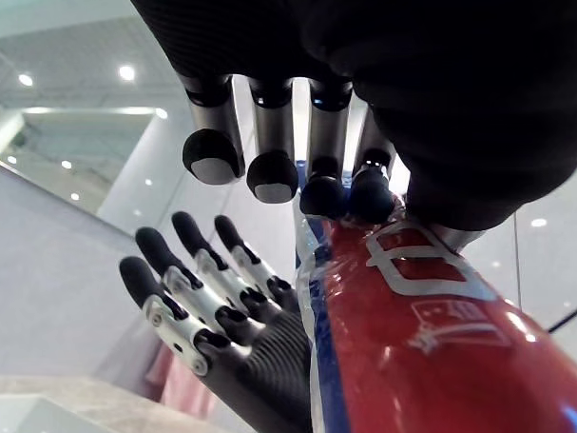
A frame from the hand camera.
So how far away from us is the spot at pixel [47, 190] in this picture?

51 cm

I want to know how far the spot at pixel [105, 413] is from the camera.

45 cm

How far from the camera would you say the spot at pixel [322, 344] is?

7 cm

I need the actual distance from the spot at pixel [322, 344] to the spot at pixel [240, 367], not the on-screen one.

8 cm

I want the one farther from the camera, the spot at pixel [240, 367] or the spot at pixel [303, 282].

The spot at pixel [240, 367]

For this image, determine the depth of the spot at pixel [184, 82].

9 cm

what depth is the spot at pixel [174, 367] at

75 cm

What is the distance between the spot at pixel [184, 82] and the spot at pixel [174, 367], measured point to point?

83 cm

